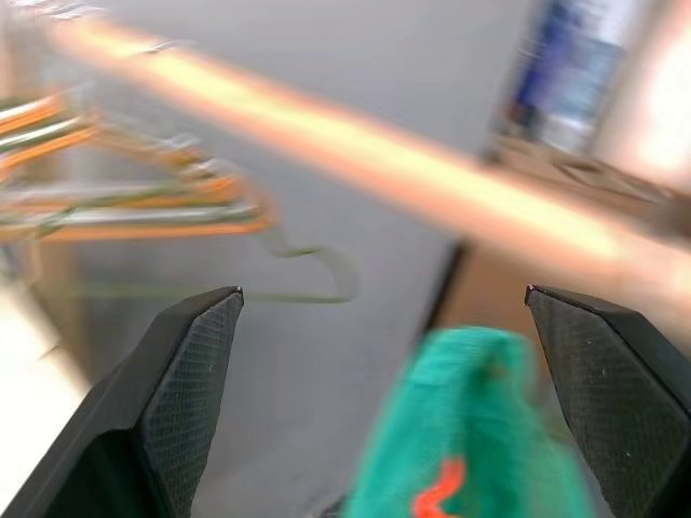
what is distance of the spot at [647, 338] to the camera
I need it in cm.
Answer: Close to 7.1 centimetres.
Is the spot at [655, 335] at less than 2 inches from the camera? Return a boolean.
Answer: false
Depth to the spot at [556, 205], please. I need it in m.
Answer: 0.142 metres, roughly.
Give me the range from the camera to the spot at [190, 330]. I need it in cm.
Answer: The depth is 7.5 centimetres.
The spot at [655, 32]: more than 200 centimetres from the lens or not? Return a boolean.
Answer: false
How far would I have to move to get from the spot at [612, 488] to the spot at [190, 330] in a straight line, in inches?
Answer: I get 3.1 inches.
